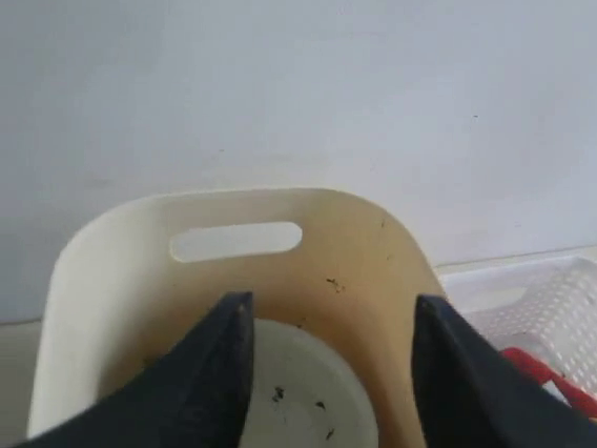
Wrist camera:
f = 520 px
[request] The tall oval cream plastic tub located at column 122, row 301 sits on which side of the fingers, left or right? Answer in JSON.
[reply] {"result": "left"}
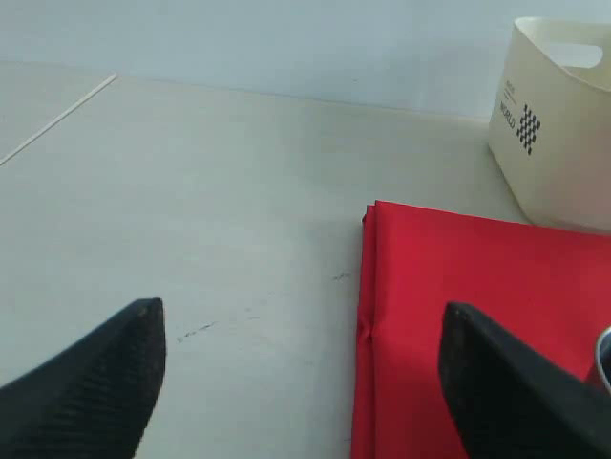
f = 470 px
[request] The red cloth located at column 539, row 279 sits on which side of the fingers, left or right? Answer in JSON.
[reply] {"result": "right"}
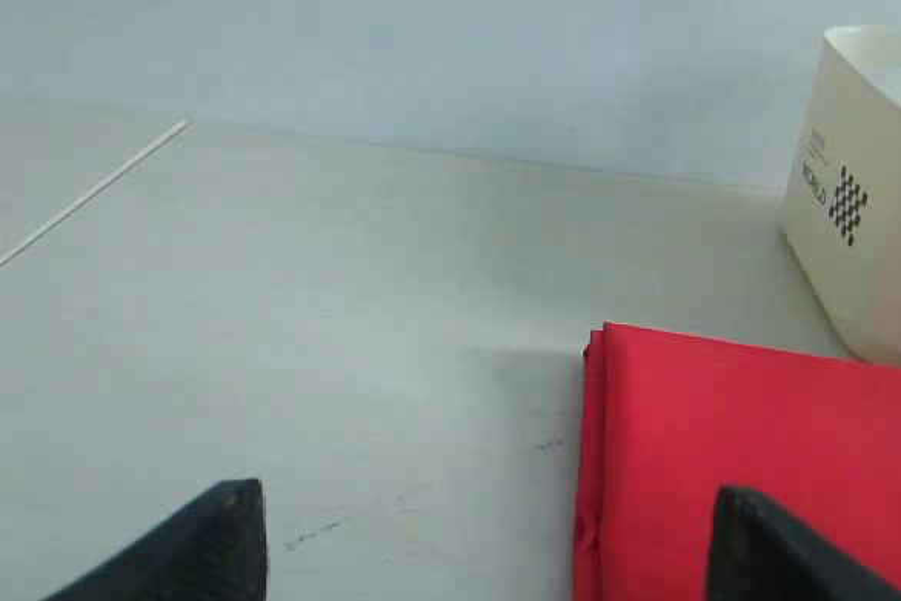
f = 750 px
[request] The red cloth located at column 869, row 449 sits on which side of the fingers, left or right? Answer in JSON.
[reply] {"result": "right"}
